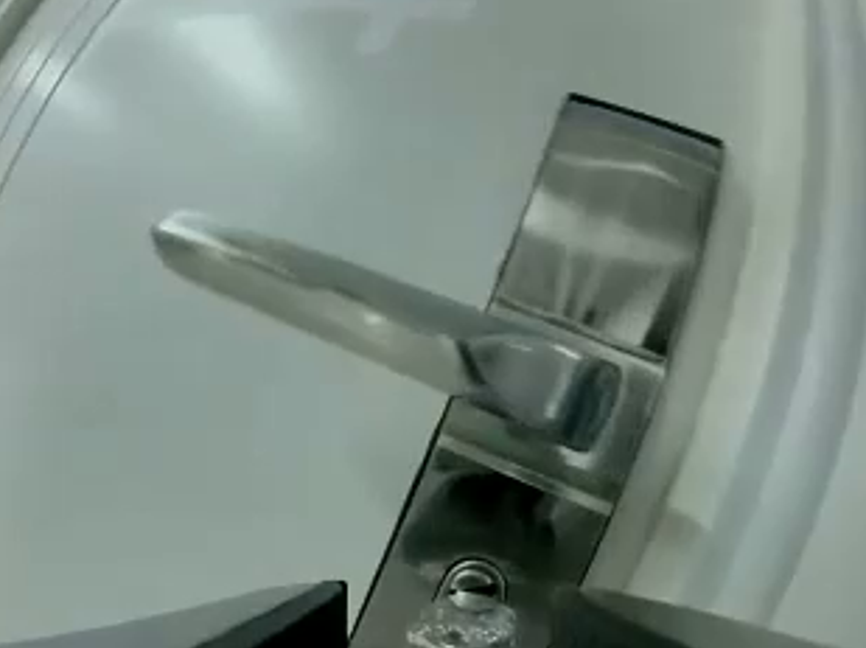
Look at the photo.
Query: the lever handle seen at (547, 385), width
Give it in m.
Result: About 0.020 metres.
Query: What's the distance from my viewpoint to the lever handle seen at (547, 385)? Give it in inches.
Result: About 3.5 inches.
